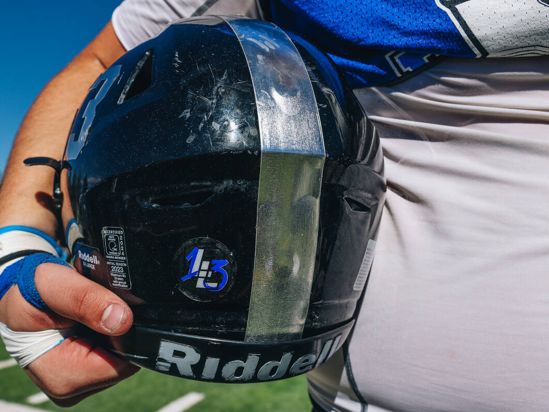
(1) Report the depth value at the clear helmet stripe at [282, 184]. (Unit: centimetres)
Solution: 41.3 cm
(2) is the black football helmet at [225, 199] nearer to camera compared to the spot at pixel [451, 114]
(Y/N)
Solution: Y
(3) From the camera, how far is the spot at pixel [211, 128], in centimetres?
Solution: 42.0 cm
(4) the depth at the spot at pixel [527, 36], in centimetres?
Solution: 45.2 cm
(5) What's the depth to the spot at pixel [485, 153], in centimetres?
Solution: 48.8 cm
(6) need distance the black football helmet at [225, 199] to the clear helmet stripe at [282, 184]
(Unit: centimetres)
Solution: 4.2 cm
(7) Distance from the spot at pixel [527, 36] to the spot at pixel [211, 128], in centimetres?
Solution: 25.3 cm
